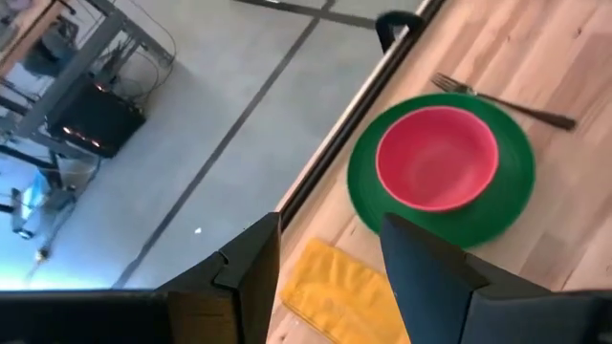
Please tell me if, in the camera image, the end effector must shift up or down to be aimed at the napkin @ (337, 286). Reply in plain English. Looks like down.
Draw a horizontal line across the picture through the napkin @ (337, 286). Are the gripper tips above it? Yes.
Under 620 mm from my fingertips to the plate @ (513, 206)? yes
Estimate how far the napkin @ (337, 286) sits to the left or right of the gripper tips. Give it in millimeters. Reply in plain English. I'd say 30 mm to the right.
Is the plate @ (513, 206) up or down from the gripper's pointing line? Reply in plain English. It's down in the gripper's frame.
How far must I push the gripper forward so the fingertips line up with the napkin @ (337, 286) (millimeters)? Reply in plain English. About 269 mm along the axis.
